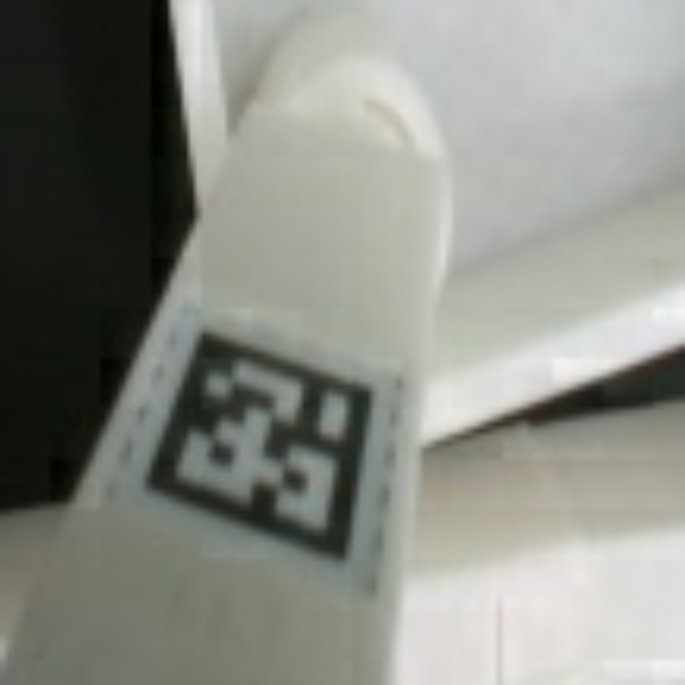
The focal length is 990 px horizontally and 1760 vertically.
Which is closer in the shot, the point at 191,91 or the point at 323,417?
the point at 323,417

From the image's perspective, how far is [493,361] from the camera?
18.2 centimetres

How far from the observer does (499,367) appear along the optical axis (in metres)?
0.18

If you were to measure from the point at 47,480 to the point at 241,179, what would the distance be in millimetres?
93

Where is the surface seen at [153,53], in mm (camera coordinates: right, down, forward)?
(-36, -31, 184)

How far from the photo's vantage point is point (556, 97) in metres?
0.20

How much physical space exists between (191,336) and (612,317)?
0.11m

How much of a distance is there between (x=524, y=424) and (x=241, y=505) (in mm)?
126

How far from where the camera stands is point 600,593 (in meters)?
0.19

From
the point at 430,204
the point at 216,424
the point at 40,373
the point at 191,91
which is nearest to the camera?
the point at 216,424

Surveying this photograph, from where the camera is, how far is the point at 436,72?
0.634 feet

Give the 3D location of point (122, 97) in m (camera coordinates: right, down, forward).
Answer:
(-0.042, -0.026, 0.185)

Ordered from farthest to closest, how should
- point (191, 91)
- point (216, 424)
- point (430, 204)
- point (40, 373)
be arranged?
1. point (40, 373)
2. point (191, 91)
3. point (430, 204)
4. point (216, 424)

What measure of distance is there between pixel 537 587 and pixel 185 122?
83 mm

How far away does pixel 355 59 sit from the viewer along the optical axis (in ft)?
0.58

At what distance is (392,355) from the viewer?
4.43 inches

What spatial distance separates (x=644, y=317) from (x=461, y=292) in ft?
0.11

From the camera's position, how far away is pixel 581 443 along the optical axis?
203mm

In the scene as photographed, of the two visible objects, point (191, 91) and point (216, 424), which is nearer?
point (216, 424)

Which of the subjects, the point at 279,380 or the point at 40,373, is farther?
the point at 40,373

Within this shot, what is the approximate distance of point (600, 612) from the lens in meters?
0.19

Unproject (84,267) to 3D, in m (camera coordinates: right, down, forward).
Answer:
(-0.050, -0.008, 0.190)

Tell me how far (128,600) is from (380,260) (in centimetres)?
4.8
